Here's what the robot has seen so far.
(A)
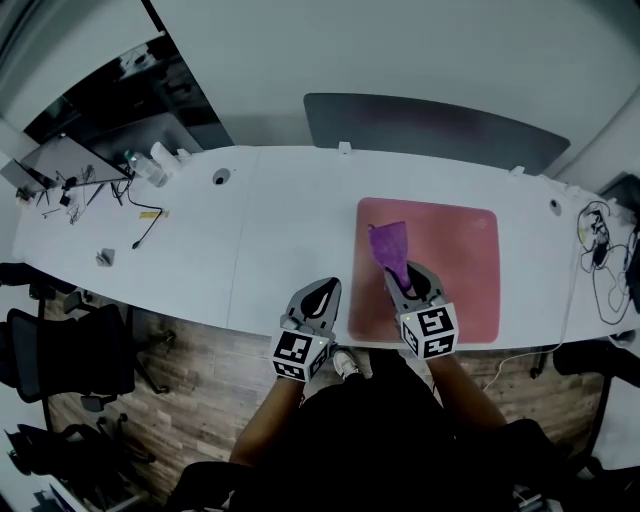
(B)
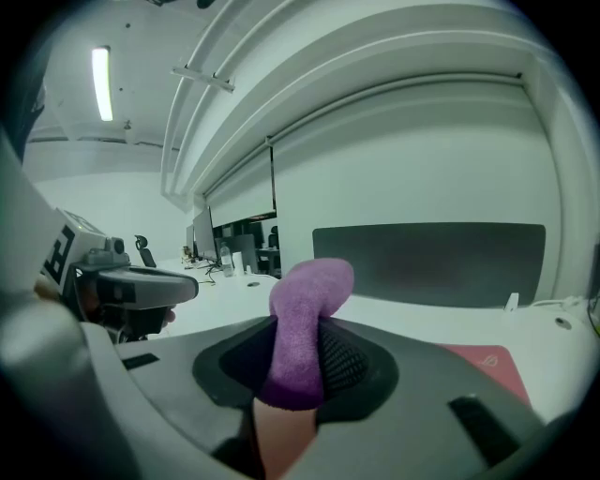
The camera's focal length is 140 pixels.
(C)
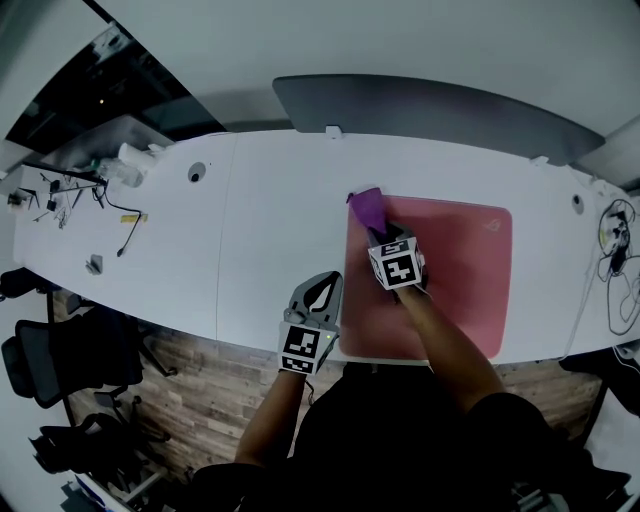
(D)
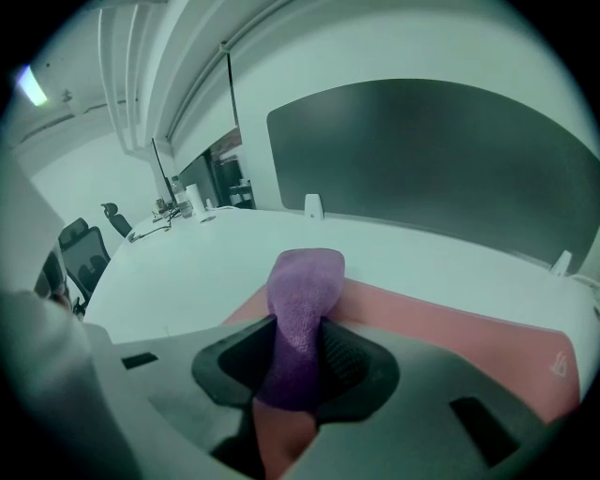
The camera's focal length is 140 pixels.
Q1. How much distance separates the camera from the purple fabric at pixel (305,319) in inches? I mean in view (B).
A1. 4 inches.

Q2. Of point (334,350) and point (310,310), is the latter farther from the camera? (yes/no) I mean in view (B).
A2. Yes.

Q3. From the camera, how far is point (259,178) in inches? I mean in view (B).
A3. Around 44 inches.

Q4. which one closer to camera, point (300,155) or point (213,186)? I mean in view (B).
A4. The closer one is point (300,155).

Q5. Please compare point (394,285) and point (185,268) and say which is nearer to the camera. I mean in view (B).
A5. Point (394,285) is closer to the camera.

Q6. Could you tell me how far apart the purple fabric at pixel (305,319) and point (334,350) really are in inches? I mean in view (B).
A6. They're about 1 inch apart.

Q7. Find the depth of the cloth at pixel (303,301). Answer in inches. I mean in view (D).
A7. Estimated at 4 inches.

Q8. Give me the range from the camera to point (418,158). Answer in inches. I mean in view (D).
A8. It's 6 inches away.

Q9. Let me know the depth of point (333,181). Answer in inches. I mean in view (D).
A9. It's about 10 inches away.

